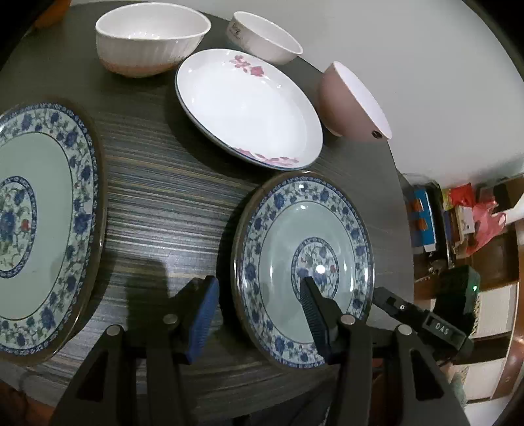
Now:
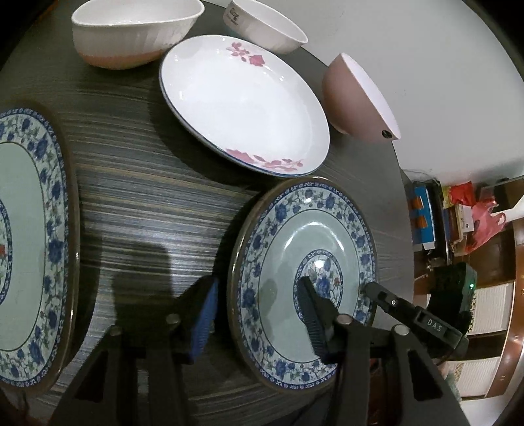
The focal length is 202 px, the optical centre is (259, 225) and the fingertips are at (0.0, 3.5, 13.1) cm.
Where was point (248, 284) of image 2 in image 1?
[249, 259]
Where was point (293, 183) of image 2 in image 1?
[289, 176]
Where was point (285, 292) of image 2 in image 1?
[284, 272]
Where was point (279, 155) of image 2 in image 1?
[277, 153]
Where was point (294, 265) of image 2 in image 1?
[292, 249]
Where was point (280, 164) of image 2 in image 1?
[278, 160]
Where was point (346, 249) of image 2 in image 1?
[341, 239]
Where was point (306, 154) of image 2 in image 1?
[301, 152]
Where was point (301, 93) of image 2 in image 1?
[296, 100]
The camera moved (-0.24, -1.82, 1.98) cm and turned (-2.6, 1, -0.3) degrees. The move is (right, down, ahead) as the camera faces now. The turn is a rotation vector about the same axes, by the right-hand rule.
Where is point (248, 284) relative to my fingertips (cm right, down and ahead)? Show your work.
In image 1: (249, 259)
Lens distortion: small
Without the rotation = (249, 259) rotated by (2.6, -1, 0.3) degrees = (245, 250)
Disparity in y = 250 - 284 = -34 px
Pixels from centre = 250 - 225 = 25 px
Depth = (focal length · move down - pixels from centre · move ahead) / disparity = (202 · (-1.82) - 25 · 1.98) / (-34) = (-367.64 - 49.5) / (-34) = -417.14 / (-34) = 12.3 cm
Right of the camera = (x - centre x) · depth / focal length = (248 - 259) · 12.3 / 202 = -0.7 cm
Down from the camera = (y - centre y) · depth / focal length = (284 - 225) · 12.3 / 202 = 3.6 cm
From the fingertips = (right, down, depth) - fingertips = (-0.7, 3.6, 12.3) - (0.0, 3.5, 13.1) = (-0.7, 0.1, -0.8) cm
Between the fingers? yes
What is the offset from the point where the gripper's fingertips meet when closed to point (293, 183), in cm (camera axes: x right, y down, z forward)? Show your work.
In image 1: (289, 176)
Lens distortion: small
Without the rotation = (289, 176) rotated by (2.6, -1, 0.3) degrees = (286, 166)
Disparity in y = 166 - 183 = -17 px
Pixels from centre = 166 - 225 = -59 px
Depth = (focal length · move down - pixels from centre · move ahead) / disparity = (202 · (-1.82) - (-59) · 1.98) / (-17) = (-367.64 - (-116.82)) / (-17) = -250.82 / (-17) = 14.8 cm
Right of the camera = (x - centre x) · depth / focal length = (293 - 259) · 14.8 / 202 = 2.5 cm
Down from the camera = (y - centre y) · depth / focal length = (183 - 225) · 14.8 / 202 = -3.1 cm
From the fingertips = (right, down, depth) - fingertips = (2.5, -3.1, 14.8) - (0.0, 3.5, 13.1) = (2.5, -6.6, 1.7) cm
Between the fingers? no
